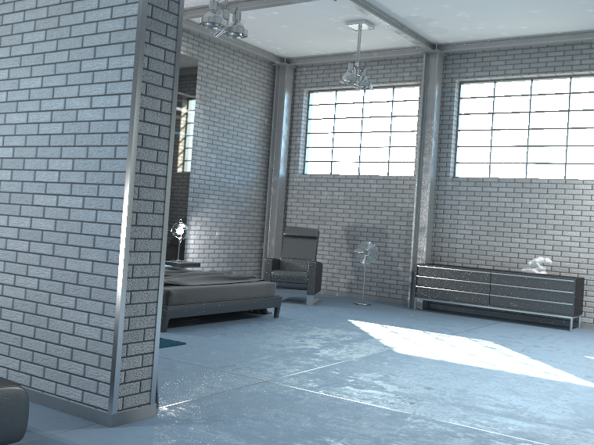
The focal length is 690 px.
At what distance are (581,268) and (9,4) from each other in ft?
25.4

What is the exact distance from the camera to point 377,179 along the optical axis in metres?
11.2

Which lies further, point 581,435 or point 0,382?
point 581,435

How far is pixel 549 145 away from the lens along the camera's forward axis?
9812mm

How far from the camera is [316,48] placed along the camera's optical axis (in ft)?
36.7

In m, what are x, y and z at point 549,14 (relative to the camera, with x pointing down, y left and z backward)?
(-2.63, -3.19, -8.61)

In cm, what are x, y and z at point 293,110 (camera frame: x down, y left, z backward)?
(-197, 7, -1217)

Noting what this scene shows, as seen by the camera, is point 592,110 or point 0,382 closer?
point 0,382

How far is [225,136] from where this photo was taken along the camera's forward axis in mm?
11183

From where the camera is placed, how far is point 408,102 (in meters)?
11.1

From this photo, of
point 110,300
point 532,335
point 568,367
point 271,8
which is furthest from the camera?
point 271,8

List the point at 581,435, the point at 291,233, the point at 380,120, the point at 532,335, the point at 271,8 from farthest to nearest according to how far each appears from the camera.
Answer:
the point at 380,120 > the point at 291,233 > the point at 271,8 > the point at 532,335 > the point at 581,435

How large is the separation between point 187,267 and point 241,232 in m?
2.09

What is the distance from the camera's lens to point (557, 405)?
191 inches

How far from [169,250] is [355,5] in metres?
4.33

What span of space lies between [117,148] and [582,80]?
777 centimetres

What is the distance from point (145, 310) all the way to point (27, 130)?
1390 mm

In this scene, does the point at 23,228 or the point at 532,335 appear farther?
the point at 532,335

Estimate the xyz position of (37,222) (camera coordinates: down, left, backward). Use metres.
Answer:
(0.00, 1.56, -4.22)

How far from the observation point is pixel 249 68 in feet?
38.0

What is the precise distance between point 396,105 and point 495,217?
2542 mm

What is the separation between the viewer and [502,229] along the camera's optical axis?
9.96 meters

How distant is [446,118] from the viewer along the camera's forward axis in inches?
414
